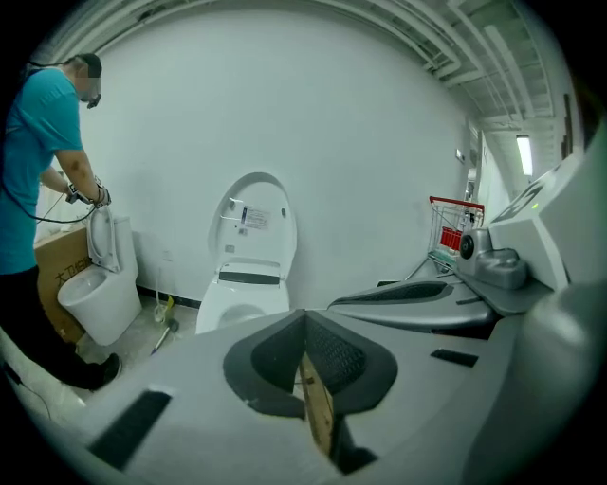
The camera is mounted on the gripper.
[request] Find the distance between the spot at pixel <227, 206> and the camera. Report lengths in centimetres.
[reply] roughly 67.0 centimetres
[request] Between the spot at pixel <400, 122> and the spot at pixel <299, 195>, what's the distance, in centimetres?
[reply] roughly 93.5 centimetres
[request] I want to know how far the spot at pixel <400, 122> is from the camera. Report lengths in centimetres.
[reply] roughly 73.1 centimetres
